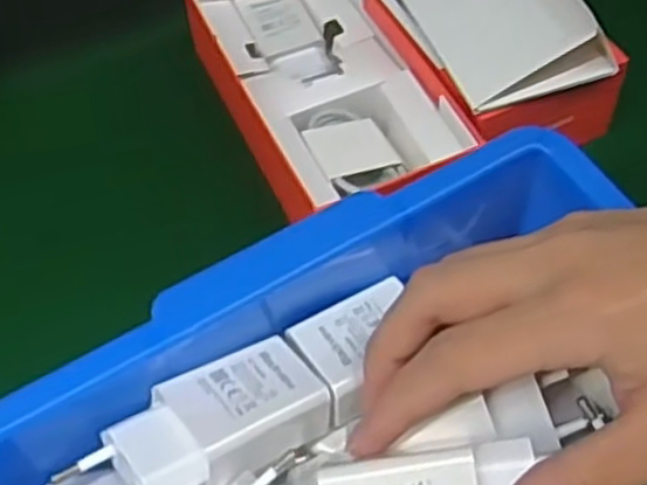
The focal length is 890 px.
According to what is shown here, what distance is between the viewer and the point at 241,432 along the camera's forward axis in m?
0.295

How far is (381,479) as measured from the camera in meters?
0.269

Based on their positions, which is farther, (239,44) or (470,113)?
(239,44)

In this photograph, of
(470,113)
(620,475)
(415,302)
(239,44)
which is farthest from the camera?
(239,44)

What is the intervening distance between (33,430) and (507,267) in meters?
0.164

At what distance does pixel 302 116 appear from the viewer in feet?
1.456

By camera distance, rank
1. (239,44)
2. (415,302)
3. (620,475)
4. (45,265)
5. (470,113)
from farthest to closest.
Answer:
(45,265), (239,44), (470,113), (415,302), (620,475)

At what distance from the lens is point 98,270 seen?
760 mm

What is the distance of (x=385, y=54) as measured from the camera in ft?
1.552

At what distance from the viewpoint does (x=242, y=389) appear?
30.6cm

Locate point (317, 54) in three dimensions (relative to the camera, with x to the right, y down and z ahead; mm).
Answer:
(-3, -103, 485)

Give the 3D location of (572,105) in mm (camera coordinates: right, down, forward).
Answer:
(129, -71, 447)

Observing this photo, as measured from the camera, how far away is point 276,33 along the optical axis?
1.592ft

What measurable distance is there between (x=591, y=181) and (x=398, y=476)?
0.133 metres

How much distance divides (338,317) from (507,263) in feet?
0.258

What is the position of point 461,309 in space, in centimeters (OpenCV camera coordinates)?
(4.4, 2.1, 27.9)

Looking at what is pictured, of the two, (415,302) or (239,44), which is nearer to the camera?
(415,302)

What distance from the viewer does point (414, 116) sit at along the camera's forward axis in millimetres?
446

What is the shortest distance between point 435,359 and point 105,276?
0.534 meters

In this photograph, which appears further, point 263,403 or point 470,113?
point 470,113

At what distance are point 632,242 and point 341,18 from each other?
27.8 cm

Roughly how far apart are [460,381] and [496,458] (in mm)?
27

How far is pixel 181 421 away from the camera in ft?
0.967
